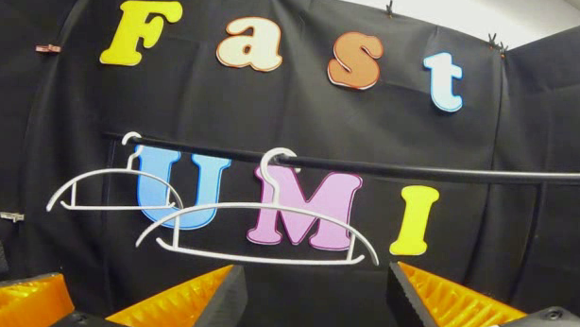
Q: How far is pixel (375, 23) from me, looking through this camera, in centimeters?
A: 100.8
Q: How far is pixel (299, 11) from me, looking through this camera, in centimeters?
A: 98.1
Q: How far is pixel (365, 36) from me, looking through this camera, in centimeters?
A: 99.6
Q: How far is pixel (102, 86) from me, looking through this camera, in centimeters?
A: 87.2
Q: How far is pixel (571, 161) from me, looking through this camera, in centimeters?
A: 70.6
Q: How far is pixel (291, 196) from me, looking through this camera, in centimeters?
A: 93.8
